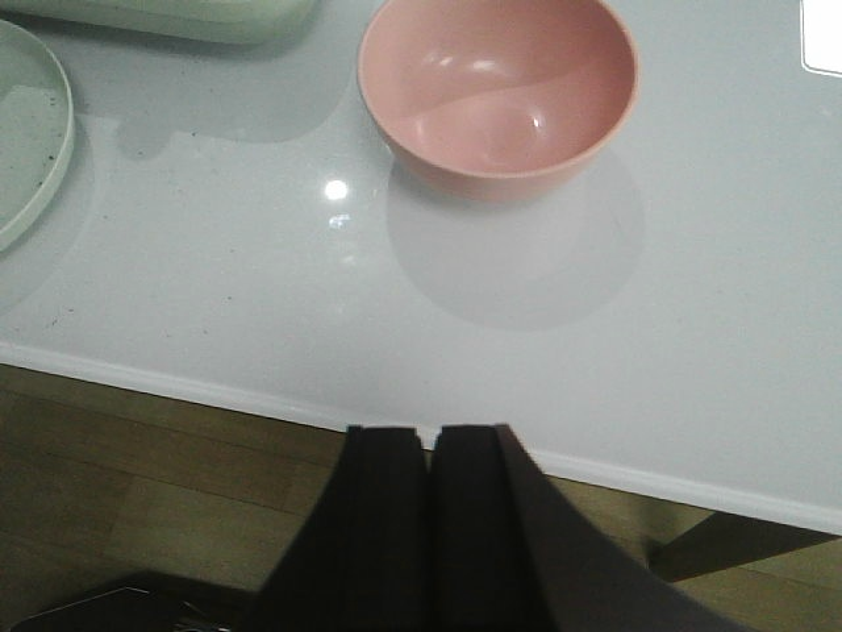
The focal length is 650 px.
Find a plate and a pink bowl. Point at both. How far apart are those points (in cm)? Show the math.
Plate: pixel (36, 104), depth ≈ 37.0 cm
Pink bowl: pixel (492, 98), depth ≈ 36.9 cm
Difference across the image ≈ 25.9 cm
Depth difference = 37.0 - 36.9 = 0.1 cm
Distance = √(difference across the image² + depth difference²) = √(25.9² + 0.1²) = 25.9 cm
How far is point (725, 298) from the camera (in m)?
0.327
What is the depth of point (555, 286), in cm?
33.2
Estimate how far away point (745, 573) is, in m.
0.985
